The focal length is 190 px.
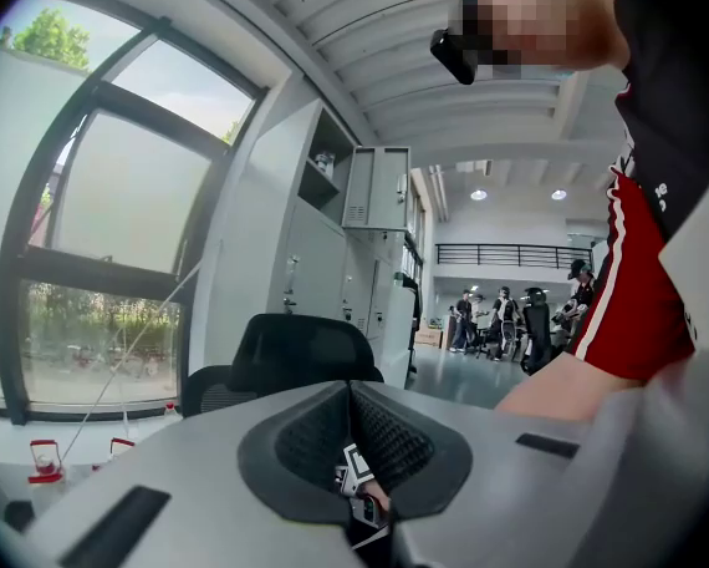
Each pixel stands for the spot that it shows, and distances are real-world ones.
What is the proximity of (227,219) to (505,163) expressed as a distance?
6.684m

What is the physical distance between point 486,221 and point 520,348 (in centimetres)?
400.5

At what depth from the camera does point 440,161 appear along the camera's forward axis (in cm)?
175.6

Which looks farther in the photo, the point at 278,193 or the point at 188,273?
the point at 188,273

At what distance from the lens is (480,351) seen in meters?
3.870

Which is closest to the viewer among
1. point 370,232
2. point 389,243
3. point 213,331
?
point 213,331

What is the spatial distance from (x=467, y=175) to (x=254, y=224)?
6556 mm

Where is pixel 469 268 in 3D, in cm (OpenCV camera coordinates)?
(380.9, -53.3, 572.0)

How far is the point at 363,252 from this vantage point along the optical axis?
91.0cm

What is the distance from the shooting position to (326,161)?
2.602 ft

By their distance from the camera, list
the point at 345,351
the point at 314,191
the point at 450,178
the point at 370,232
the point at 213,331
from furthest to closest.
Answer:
1. the point at 450,178
2. the point at 370,232
3. the point at 314,191
4. the point at 213,331
5. the point at 345,351

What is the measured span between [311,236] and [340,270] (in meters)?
0.198

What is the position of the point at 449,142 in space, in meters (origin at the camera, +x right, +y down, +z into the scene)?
(0.969, -1.442, 1.559)

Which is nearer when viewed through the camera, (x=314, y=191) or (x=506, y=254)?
(x=314, y=191)

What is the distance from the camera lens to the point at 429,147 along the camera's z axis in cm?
167.0

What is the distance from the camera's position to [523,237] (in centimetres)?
477.4

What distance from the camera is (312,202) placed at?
2.880 feet

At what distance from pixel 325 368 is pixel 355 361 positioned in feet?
0.301

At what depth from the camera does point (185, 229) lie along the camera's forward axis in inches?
33.82

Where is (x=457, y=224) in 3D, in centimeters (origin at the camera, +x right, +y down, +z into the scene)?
(345.2, -200.6, 580.6)

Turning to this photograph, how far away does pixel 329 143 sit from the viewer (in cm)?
78.0

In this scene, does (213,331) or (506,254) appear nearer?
(213,331)

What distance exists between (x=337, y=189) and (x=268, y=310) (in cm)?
62.2
